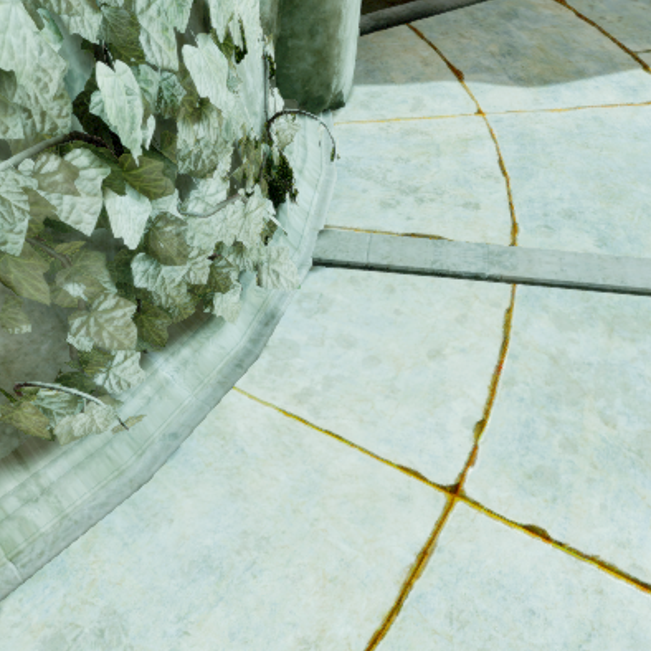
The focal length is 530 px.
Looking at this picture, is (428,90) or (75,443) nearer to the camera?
(75,443)

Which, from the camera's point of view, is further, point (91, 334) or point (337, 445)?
point (337, 445)

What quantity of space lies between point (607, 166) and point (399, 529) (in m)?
2.57

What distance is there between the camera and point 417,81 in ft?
12.5

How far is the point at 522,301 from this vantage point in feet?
8.04

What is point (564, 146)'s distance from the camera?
3.25 meters

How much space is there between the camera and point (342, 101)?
3568mm

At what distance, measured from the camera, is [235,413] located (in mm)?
2141

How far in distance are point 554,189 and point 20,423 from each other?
2805 mm

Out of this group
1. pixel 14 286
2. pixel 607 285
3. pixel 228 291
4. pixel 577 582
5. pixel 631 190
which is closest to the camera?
pixel 14 286

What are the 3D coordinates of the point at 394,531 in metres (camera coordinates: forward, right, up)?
(1.80, 0.25, -0.73)

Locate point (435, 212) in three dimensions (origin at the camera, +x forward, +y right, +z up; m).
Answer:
(2.89, 0.61, 0.61)

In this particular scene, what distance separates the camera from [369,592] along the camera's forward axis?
1.67m

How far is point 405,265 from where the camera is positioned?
2.59 metres

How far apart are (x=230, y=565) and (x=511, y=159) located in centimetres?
272

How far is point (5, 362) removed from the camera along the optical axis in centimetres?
170

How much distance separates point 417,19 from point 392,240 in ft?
8.86

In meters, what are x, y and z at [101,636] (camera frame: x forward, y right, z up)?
(1.65, -0.69, -0.97)

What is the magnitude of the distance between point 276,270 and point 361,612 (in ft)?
4.69

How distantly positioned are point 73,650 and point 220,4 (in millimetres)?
2034

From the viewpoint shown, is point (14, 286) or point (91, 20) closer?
point (91, 20)

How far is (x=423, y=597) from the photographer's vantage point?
165 cm

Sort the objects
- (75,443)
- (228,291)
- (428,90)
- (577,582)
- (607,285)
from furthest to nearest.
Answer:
(428,90), (607,285), (228,291), (75,443), (577,582)
